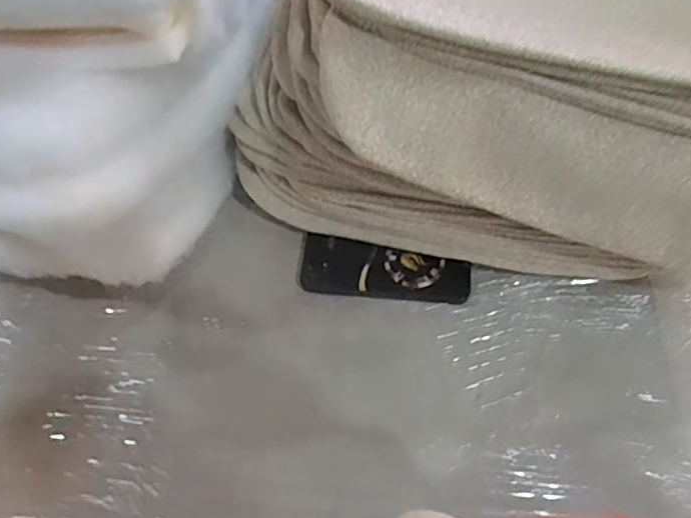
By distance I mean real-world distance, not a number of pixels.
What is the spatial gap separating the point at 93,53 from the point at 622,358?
1.638 ft

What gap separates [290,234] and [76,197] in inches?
8.44

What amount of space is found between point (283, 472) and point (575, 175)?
0.340 metres

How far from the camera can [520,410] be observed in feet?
1.648

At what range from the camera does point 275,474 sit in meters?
0.494

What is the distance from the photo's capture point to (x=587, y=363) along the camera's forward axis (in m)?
0.518

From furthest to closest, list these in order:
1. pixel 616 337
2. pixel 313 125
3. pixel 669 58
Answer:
pixel 616 337 → pixel 313 125 → pixel 669 58

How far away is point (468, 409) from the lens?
506 millimetres

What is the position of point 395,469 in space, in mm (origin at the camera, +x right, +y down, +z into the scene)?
(45, 181, 490)

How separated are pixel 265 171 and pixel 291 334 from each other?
6.19 inches

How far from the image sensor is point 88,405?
1.719 ft

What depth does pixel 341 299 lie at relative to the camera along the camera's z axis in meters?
0.558

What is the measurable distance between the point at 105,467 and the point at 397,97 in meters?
0.384

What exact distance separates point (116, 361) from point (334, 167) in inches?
10.47

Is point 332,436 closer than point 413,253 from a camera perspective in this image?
Yes

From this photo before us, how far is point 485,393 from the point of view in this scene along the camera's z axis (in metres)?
0.514

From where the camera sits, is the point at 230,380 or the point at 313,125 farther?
the point at 230,380

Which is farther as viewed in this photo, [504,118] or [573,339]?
[573,339]

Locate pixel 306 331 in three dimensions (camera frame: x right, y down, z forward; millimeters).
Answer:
(-34, 69, 550)

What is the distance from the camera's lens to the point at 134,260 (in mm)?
526

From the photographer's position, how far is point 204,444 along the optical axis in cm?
51.0

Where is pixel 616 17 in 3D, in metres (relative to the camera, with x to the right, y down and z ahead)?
(0.222, -0.197, 0.447)

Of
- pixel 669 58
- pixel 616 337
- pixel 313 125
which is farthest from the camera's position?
pixel 616 337
